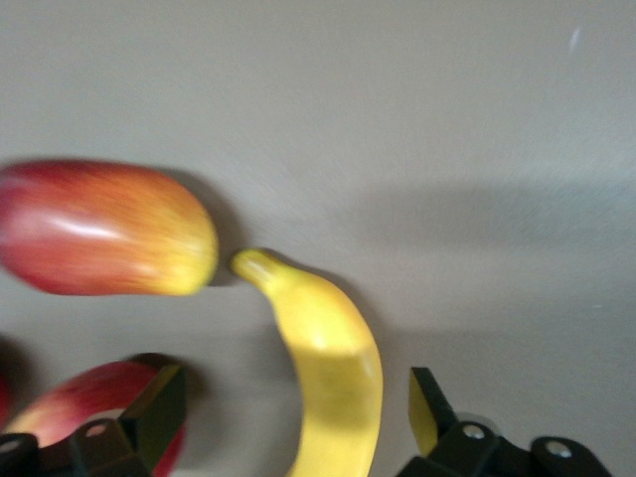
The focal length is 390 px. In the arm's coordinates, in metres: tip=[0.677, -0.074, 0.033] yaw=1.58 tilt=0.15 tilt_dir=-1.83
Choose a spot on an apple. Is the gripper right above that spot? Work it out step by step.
Apple: at (84, 412)
Going straight down, the gripper lands at: (299, 382)
Error right in the picture ≈ -0.089 m
Error up in the picture ≈ -0.008 m
Picture right, in the arm's axes = (cos(yaw), sin(yaw)) = (cos(1.58), sin(1.58)) = (-0.009, 1.000)
Picture up, in the arm's axes = (-sin(yaw), cos(yaw)) = (-1.000, -0.009)
Move = error right × picture right + error up × picture up = -0.089 × (-0.009, 1.000) + (-0.008) × (-1.000, -0.009) = (0.009, -0.089) m
New position = tip + move = (0.677, -0.074) + (0.009, -0.089) = (0.686, -0.163) m
Distance to move = √(0.009² + (-0.089)²) = 0.089 m
Lined up (within 0.02 m)? 0.089 ≥ 0.02, so no
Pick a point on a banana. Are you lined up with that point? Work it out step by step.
Banana: at (333, 367)
Going straight down, the gripper lands at: (299, 382)
Error right in the picture ≈ 0.015 m
Error up in the picture ≈ 0.009 m
Picture right, in the arm's axes = (cos(yaw), sin(yaw)) = (cos(1.58), sin(1.58)) = (-0.009, 1.000)
Picture up, in the arm's axes = (-sin(yaw), cos(yaw)) = (-1.000, -0.009)
Move = error right × picture right + error up × picture up = 0.015 × (-0.009, 1.000) + 0.009 × (-1.000, -0.009) = (-0.009, 0.015) m
New position = tip + move = (0.677, -0.074) + (-0.009, 0.015) = (0.668, -0.059) m
Distance to move = √((-0.009)² + 0.015²) = 0.017 m
Lined up (within 0.02 m)? 0.017 < 0.02, so yes
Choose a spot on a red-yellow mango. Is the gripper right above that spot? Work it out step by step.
Red-yellow mango: at (104, 229)
Going straight down, the gripper lands at: (299, 382)
Error right in the picture ≈ -0.075 m
Error up in the picture ≈ 0.070 m
Picture right, in the arm's axes = (cos(yaw), sin(yaw)) = (cos(1.58), sin(1.58)) = (-0.009, 1.000)
Picture up, in the arm's axes = (-sin(yaw), cos(yaw)) = (-1.000, -0.009)
Move = error right × picture right + error up × picture up = -0.075 × (-0.009, 1.000) + 0.070 × (-1.000, -0.009) = (-0.069, -0.076) m
New position = tip + move = (0.677, -0.074) + (-0.069, -0.076) = (0.608, -0.150) m
Distance to move = √((-0.069)² + (-0.076)²) = 0.103 m
Lined up (within 0.02 m)? 0.103 ≥ 0.02, so no
